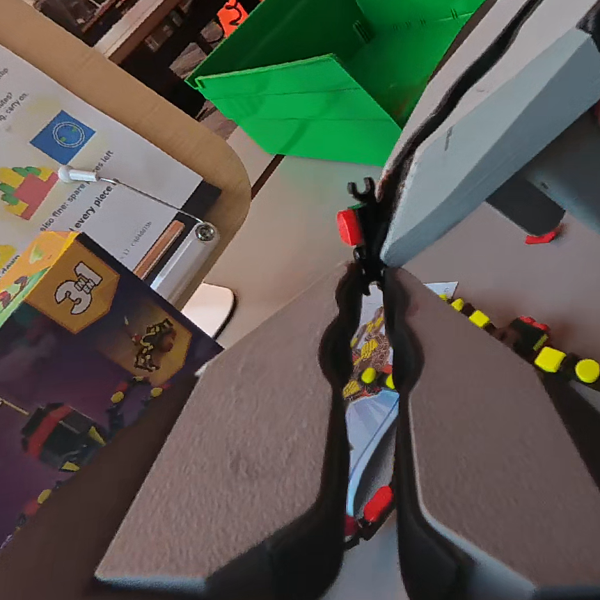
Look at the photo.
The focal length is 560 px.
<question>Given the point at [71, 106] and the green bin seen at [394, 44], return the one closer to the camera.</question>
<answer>the point at [71, 106]</answer>
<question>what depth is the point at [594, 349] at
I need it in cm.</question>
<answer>21.4 centimeters</answer>
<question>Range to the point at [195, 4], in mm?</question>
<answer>1938 millimeters</answer>
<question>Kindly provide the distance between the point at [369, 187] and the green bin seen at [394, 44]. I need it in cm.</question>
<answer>50.1 centimeters</answer>
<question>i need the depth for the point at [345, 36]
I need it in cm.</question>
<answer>61.6 centimeters</answer>
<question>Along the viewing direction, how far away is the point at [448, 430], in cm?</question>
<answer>8.1 centimeters</answer>
